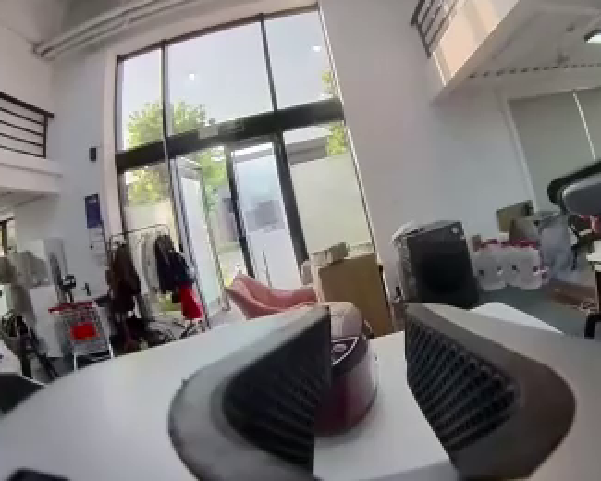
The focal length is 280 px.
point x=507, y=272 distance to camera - 252cm.
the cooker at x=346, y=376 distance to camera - 55cm.
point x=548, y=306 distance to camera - 194cm.
